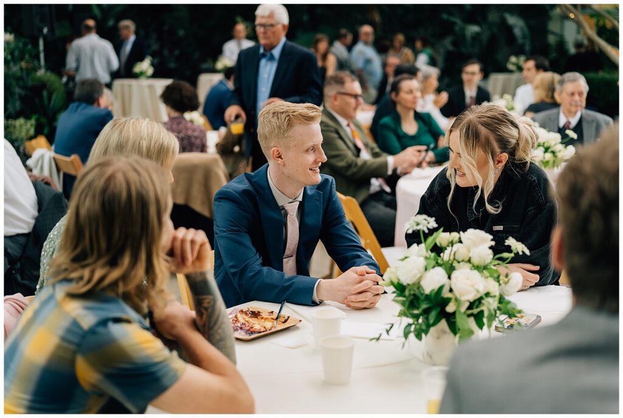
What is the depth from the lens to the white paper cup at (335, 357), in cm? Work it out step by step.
Edges: (337, 335), (337, 385)
Real size across the view ≈ 11.2 cm
Apparent size = 385 − 335 = 50 px
Focal length ≈ 690 px
Distance = focal length × real size / apparent size = 690 × 11.2 / 50 = 154.6 cm
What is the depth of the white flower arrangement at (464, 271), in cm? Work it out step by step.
Edges: (383, 278), (522, 278)
Real size across the view ≈ 31.8 cm
Apparent size = 522 − 383 = 139 px
Distance = focal length × real size / apparent size = 690 × 31.8 / 139 = 157.9 cm
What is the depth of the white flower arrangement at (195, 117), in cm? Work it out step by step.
Edges: (184, 113), (204, 123)
Real size across the view ≈ 17.7 cm
Apparent size = √((204 − 184)² + (123 − 113)²) = 22 px
Distance = focal length × real size / apparent size = 690 × 17.7 / 22 = 555.1 cm
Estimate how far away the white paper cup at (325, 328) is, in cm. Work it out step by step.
Edges: (319, 308), (319, 346)
Real size across the view ≈ 9.5 cm
Apparent size = 346 − 308 = 38 px
Distance = focal length × real size / apparent size = 690 × 9.5 / 38 = 172.5 cm
